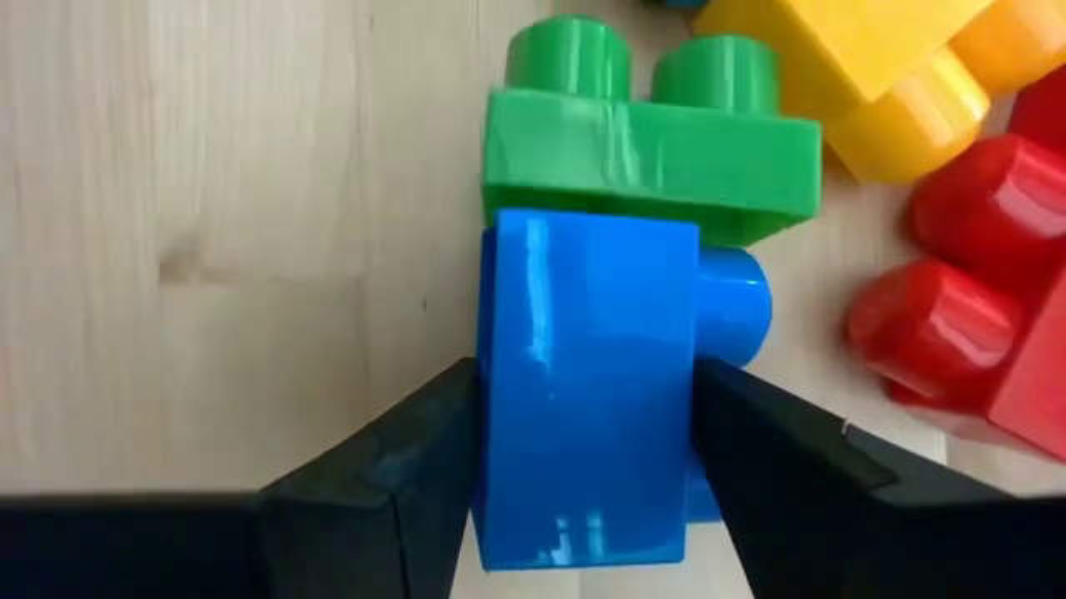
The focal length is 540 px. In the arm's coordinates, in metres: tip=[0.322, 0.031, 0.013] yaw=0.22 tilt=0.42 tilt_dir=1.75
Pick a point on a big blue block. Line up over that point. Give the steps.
Big blue block: pixel (608, 298)
Spot straight below the gripper: (583, 391)
Error right in the image ≈ 0.003 m
Error up in the image ≈ 0.018 m
Image right, in the arm's axes = (cos(yaw), sin(yaw)) = (cos(0.22), sin(0.22)) = (0.976, 0.218)
Image up, in the arm's axes = (-sin(yaw), cos(yaw)) = (-0.218, 0.976)
Move = error right × image right + error up × image up = 0.003 × (0.976, 0.218) + 0.018 × (-0.218, 0.976) = (-0.001, 0.018) m
Goal = tip + move = (0.322, 0.031) + (-0.001, 0.018) = (0.321, 0.049) m
Length of the move = √((-0.001)² + 0.018²) = 0.018 m
Lined up already (within 0.02 m)? 0.018 < 0.02, so yes
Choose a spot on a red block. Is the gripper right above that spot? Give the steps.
Red block: pixel (956, 321)
Spot straight below the gripper: (583, 391)
Error right in the image ≈ 0.075 m
Error up in the image ≈ 0.014 m
Image right, in the arm's axes = (cos(yaw), sin(yaw)) = (cos(0.22), sin(0.22)) = (0.976, 0.218)
Image up, in the arm's axes = (-sin(yaw), cos(yaw)) = (-0.218, 0.976)
Move = error right × image right + error up × image up = 0.075 × (0.976, 0.218) + 0.014 × (-0.218, 0.976) = (0.070, 0.030) m
Goal = tip + move = (0.322, 0.031) + (0.070, 0.030) = (0.392, 0.061) m
Length of the move = √(0.070² + 0.030²) = 0.076 m
Lined up (within 0.02 m)? 0.076 ≥ 0.02, so no
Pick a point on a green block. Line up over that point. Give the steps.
Green block: pixel (693, 157)
Spot straight below the gripper: (583, 391)
Error right in the image ≈ 0.019 m
Error up in the image ≈ 0.043 m
Image right, in the arm's axes = (cos(yaw), sin(yaw)) = (cos(0.22), sin(0.22)) = (0.976, 0.218)
Image up, in the arm's axes = (-sin(yaw), cos(yaw)) = (-0.218, 0.976)
Move = error right × image right + error up × image up = 0.019 × (0.976, 0.218) + 0.043 × (-0.218, 0.976) = (0.009, 0.046) m
Goal = tip + move = (0.322, 0.031) + (0.009, 0.046) = (0.331, 0.077) m
Length of the move = √(0.009² + 0.046²) = 0.047 m
Lined up already (within 0.02 m)? 0.047 ≥ 0.02, so no
